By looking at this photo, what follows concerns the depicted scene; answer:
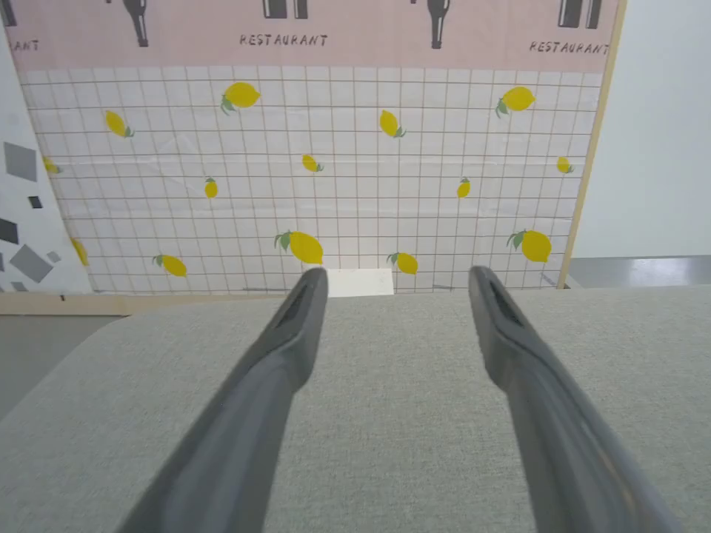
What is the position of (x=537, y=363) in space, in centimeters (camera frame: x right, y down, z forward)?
(4.4, 2.4, 8.7)

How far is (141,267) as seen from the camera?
3.202ft

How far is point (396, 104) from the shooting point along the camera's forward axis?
2.532ft

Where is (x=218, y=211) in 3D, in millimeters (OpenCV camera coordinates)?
(-328, -134, 895)

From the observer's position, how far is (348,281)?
907 mm

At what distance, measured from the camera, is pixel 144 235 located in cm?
93.2

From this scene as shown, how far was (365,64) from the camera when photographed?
0.737 meters

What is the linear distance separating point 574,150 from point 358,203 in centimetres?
51.6

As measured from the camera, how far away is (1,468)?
0.261 m

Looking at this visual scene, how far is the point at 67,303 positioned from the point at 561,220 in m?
1.325

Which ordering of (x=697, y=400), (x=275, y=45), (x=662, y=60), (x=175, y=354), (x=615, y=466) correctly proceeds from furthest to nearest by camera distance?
(x=662, y=60), (x=275, y=45), (x=175, y=354), (x=697, y=400), (x=615, y=466)

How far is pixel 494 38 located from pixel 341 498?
2.726 ft

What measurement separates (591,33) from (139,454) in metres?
0.983

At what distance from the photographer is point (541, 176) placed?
0.828 meters

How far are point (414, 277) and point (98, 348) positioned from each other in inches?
28.00

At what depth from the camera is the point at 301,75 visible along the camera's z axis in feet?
2.466

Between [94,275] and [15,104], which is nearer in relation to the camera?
[15,104]

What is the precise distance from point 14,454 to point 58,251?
868 mm

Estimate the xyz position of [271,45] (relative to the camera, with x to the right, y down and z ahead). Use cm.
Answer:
(-17.0, -44.5, 72.8)

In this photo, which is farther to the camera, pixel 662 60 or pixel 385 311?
pixel 662 60

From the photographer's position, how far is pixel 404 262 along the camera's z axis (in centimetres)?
94.3

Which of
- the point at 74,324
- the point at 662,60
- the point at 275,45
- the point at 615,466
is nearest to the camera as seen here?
the point at 615,466

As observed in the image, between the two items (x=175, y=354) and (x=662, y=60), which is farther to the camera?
(x=662, y=60)
